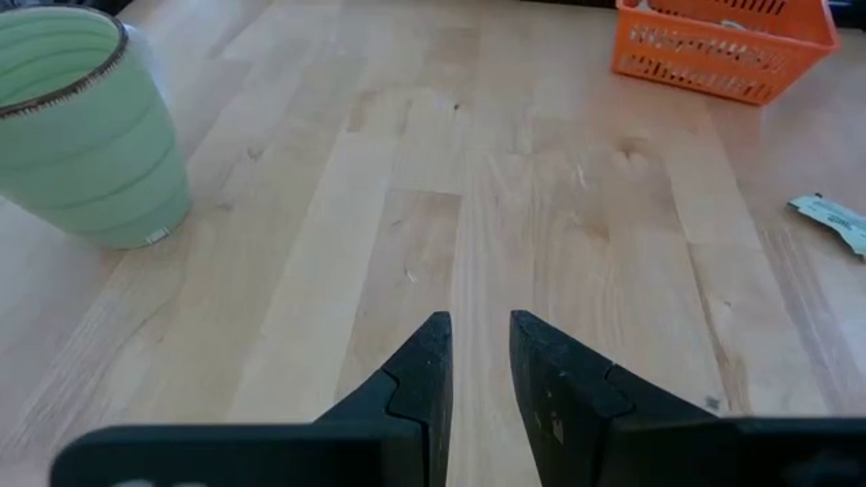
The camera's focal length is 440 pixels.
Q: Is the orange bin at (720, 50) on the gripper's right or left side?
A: right
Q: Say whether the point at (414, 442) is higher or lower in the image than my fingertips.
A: lower
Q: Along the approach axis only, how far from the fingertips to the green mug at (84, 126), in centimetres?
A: 9.1 cm
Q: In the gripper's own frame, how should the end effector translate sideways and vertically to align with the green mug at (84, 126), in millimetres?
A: 158 mm left / 41 mm up
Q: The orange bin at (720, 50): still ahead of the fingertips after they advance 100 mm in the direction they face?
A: yep
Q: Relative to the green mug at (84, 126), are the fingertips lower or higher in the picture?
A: lower
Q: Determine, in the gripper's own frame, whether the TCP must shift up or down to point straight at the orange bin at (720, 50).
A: up
